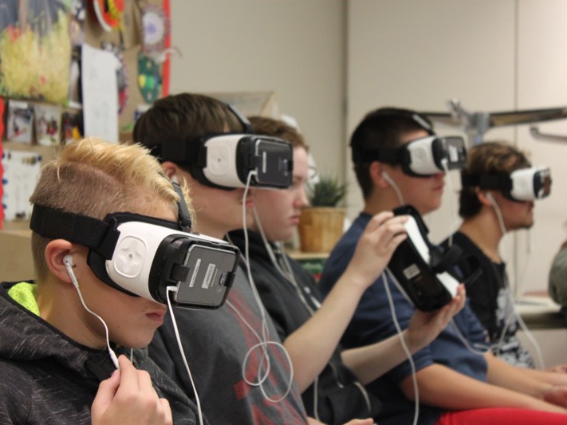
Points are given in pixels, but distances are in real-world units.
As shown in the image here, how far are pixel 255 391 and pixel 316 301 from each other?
2.00 feet

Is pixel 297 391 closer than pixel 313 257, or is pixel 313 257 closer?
pixel 297 391

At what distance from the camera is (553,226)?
3.99m

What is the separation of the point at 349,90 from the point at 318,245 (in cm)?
117

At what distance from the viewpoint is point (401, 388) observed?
1.94 m

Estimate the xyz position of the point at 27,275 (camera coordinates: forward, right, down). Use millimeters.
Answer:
(1588, -532, 131)

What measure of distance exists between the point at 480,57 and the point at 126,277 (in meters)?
3.42

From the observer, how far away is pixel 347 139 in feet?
13.6

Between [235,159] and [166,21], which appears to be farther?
[166,21]

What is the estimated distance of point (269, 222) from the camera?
72.6 inches

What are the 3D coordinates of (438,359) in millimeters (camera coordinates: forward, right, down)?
(1977, 402, 381)

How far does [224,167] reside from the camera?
1461 millimetres

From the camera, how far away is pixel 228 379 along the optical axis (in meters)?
1.32

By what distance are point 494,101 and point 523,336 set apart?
1289mm

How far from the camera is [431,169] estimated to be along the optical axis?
208 centimetres

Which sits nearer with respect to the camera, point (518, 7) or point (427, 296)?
point (427, 296)

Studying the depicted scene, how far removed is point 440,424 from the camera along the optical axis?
6.22 ft

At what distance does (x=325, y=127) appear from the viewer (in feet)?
13.4

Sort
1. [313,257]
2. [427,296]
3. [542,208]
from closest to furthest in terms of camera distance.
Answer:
[427,296]
[313,257]
[542,208]

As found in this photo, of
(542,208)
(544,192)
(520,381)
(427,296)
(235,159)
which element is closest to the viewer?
(235,159)

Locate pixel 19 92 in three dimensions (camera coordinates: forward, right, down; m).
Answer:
(1.96, -0.68, -0.31)

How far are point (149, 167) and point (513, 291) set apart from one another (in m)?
3.27

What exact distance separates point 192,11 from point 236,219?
77.3 inches
